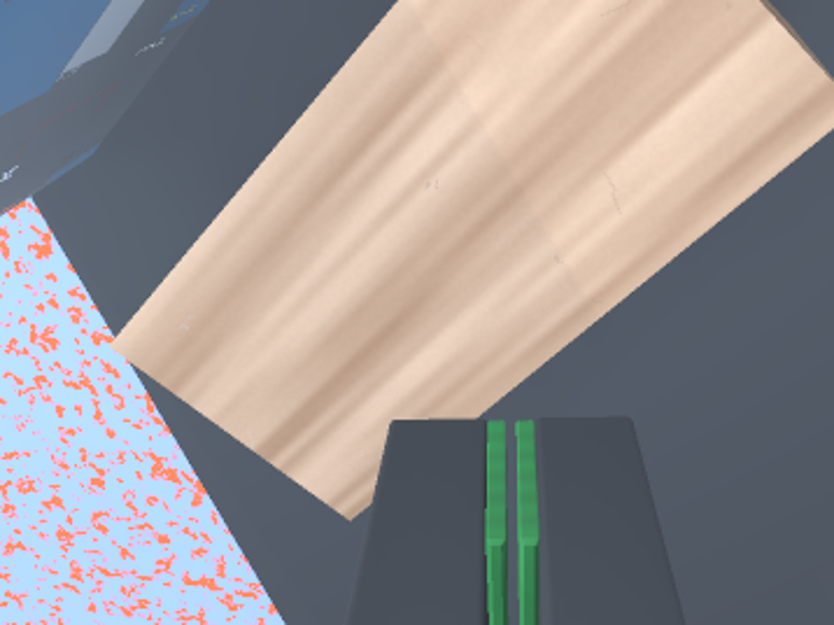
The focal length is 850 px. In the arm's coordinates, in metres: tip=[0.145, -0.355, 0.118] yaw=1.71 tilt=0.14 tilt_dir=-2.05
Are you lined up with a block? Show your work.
Block: at (488, 169)
Where the gripper would land: (542, 267)
Error right in the picture ≈ -0.008 m
Error up in the picture ≈ 0.015 m
Picture right, in the arm's axes = (cos(yaw), sin(yaw)) = (cos(1.71), sin(1.71)) = (-0.139, 0.990)
Picture up, in the arm's axes = (-sin(yaw), cos(yaw)) = (-0.990, -0.139)
Move = error right · picture right + error up · picture up = -0.008 · (-0.139, 0.990) + 0.015 · (-0.990, -0.139) = (-0.014, -0.010) m
New position = tip + move = (0.145, -0.355) + (-0.014, -0.010) = (0.131, -0.365) m
Length of the move = √((-0.014)² + (-0.010)²) = 0.017 m
Lined up (within 0.02 m)? 0.017 < 0.02, so yes
